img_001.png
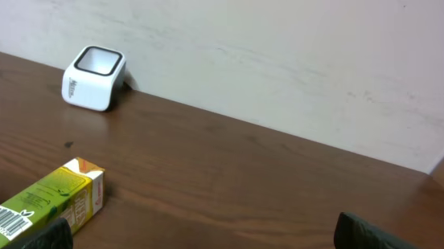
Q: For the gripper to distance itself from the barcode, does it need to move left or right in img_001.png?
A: right
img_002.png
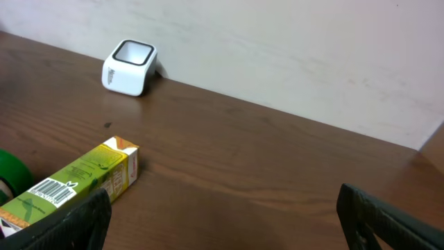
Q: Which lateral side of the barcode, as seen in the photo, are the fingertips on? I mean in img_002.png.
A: right
